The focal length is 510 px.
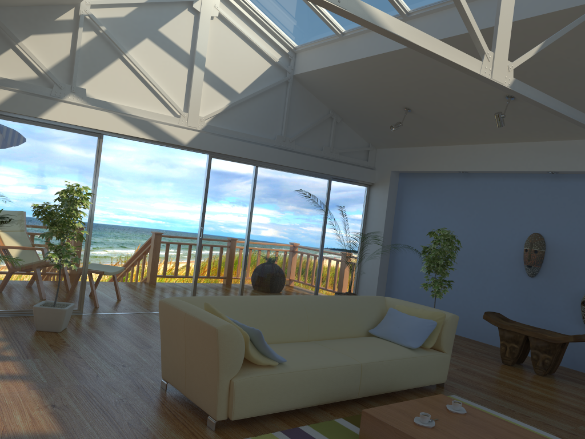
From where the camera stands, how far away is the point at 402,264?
769cm

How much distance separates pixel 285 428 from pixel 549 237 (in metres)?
4.33

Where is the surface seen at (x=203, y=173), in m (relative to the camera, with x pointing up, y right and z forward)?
(1.16, -2.26, 12.83)

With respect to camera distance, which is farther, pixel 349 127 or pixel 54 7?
pixel 349 127

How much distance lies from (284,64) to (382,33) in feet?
15.5

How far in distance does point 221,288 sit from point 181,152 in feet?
22.6

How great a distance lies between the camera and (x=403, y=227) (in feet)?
25.4

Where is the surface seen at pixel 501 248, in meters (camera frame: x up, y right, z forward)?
(-0.37, 2.67, 6.45)

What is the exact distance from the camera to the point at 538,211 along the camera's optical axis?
613 centimetres

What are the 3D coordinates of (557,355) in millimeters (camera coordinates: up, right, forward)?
(-1385, 2702, 5170)

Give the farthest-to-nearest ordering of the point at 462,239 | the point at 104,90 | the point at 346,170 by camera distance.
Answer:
the point at 346,170
the point at 462,239
the point at 104,90

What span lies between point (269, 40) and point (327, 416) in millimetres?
4975

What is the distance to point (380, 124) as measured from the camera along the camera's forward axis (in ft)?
23.8

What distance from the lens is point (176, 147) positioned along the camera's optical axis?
5983 millimetres

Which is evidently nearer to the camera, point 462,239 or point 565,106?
point 565,106

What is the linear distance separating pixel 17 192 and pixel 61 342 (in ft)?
5.44

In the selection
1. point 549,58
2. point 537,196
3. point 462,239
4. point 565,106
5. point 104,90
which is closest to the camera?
point 565,106

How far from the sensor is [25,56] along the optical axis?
5.00m

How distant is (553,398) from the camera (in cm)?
450

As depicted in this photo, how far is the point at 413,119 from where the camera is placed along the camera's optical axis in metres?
6.72

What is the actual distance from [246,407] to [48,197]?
3.42 m

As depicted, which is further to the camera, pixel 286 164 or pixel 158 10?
pixel 286 164

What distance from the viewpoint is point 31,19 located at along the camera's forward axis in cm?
501
